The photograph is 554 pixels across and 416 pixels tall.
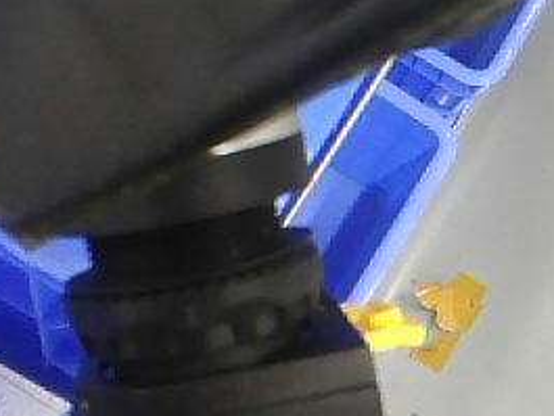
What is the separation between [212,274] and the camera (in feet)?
0.34

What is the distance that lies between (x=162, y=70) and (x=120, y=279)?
0.02m

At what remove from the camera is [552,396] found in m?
1.16

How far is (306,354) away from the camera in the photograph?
107 millimetres

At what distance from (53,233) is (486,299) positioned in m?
1.14

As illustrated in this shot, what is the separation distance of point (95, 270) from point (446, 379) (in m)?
1.09

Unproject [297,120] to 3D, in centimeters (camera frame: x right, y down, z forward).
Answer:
(0.2, -0.9, 10.8)

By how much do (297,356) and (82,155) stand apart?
30 millimetres

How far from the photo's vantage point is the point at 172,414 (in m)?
0.10

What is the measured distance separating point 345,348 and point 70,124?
0.04m

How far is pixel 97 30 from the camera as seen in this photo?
0.320 ft

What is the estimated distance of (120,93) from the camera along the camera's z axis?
9.9cm

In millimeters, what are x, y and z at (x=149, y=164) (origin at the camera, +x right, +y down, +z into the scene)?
(-12, -4, 100)

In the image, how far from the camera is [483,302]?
1.21 meters

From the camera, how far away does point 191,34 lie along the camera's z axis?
9.7cm

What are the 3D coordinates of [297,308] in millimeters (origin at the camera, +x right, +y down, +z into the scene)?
(2, 11, 109)

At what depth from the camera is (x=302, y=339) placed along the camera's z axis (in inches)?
4.31

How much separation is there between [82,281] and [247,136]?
2.5cm
